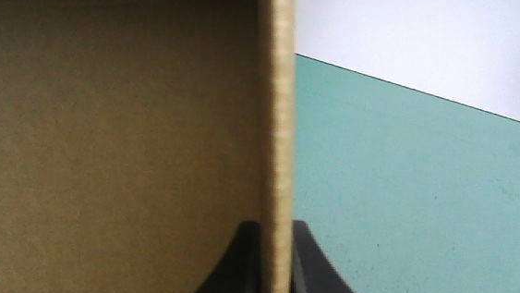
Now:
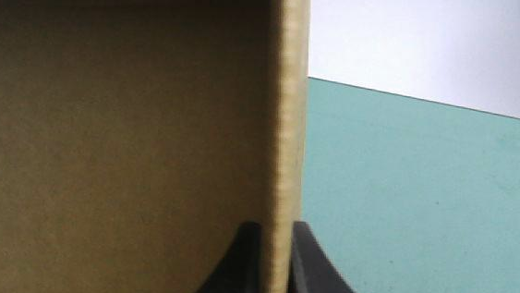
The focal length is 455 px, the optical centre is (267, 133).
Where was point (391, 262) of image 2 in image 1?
[377, 245]
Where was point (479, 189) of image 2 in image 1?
[480, 191]
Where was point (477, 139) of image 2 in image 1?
[488, 142]
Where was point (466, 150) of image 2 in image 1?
[475, 151]
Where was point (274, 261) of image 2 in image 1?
moved
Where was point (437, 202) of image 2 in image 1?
[434, 197]
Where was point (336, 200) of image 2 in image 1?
[336, 182]
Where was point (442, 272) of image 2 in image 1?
[426, 261]
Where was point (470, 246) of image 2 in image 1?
[459, 242]
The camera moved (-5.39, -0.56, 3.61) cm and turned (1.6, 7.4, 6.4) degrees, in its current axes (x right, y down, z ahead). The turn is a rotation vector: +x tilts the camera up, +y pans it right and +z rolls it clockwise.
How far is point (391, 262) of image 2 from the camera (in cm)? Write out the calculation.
Match in image 1: (377, 245)
Lens distortion: small
Without the rotation = (377, 245) rotated by (-1.6, -7.4, -6.4) degrees = (329, 246)
Shift in x = 329 − 391 = -62 px
Pixels from centre = 329 − 267 = 62 px
Depth = (focal length × move right − pixels from centre × move ahead) ÷ shift = (455 × (-5.39) − 62 × 3.61) ÷ (-62) = (-2452.45 − 223.82) ÷ (-62) = -2676.27 ÷ (-62) = 43.2 cm
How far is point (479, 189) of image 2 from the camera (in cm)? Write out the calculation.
Match in image 1: (480, 191)
Lens distortion: small
Without the rotation = (480, 191) rotated by (-1.6, -7.4, -6.4) degrees = (418, 181)
Shift in x = 418 − 479 = -61 px
Pixels from centre = 418 − 267 = 151 px
Depth = (focal length × move right − pixels from centre × move ahead) ÷ shift = (455 × (-5.39) − 151 × 3.61) ÷ (-61) = (-2452.45 − 545.11) ÷ (-61) = -2997.56 ÷ (-61) = 49.1 cm
